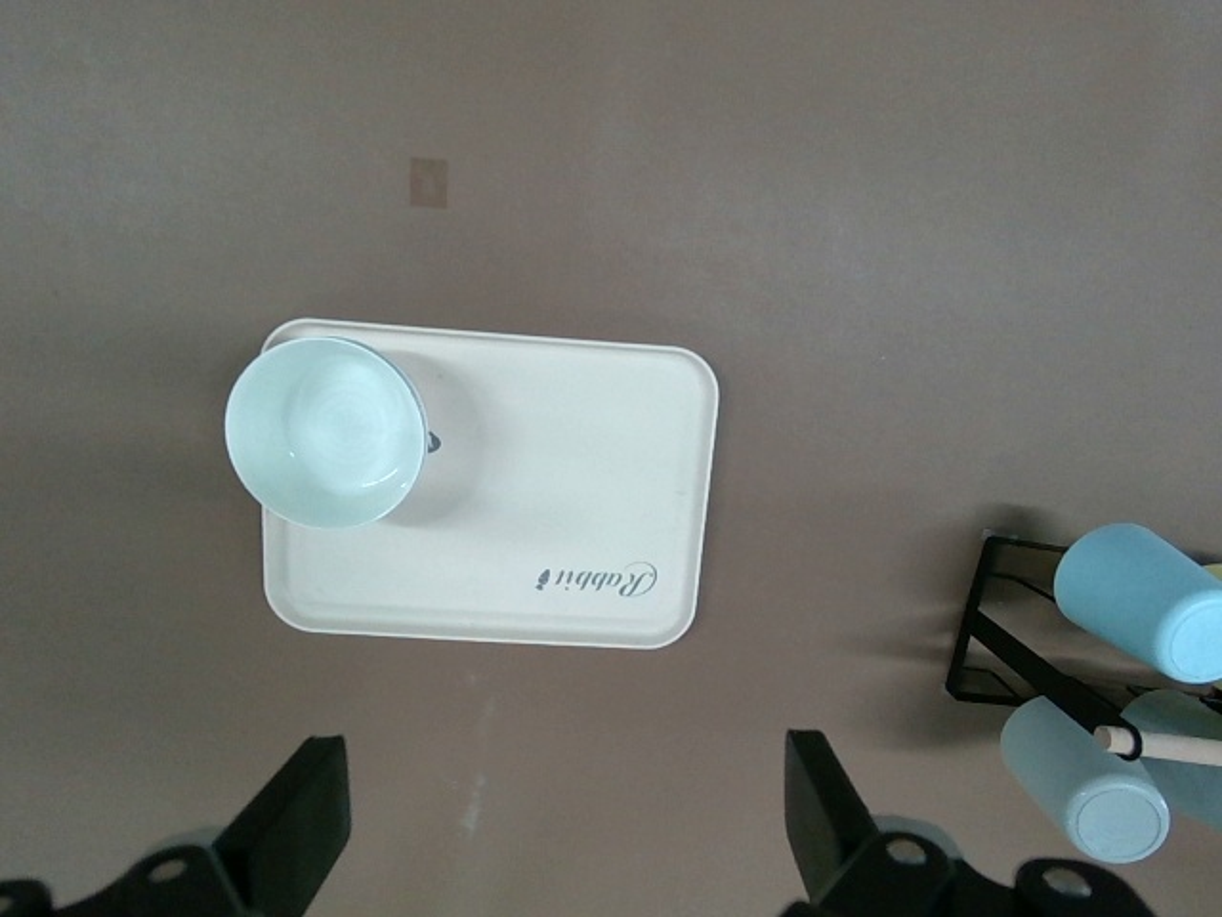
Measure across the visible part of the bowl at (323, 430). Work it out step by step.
Actual span ≈ 11.9 cm
Opposite edges: (302, 338), (349, 525)
Span in the image = √((349 − 302)² + (525 − 338)²) = 193 px
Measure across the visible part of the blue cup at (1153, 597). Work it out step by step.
Actual span ≈ 6.6 cm
Opposite edges: (1123, 650), (1179, 552)
Span in the image = √((1179 − 1123)² + (650 − 552)²) = 113 px
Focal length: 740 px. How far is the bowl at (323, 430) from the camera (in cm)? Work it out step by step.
Depth = focal length × actual span / span in the image = 740 × 11.9 / 193 = 45.6 cm
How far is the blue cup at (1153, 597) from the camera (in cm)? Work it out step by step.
Depth = focal length × actual span / span in the image = 740 × 6.6 / 113 = 43.2 cm
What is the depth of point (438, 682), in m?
0.552
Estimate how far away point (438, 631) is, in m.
0.541
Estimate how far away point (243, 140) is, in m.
0.461
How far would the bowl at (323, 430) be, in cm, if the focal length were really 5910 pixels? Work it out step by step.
Depth = focal length × actual span / span in the image = 5910 × 11.9 / 193 = 364.4 cm
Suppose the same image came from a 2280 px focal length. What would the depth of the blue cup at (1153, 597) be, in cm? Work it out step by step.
Depth = focal length × actual span / span in the image = 2280 × 6.6 / 113 = 133.2 cm
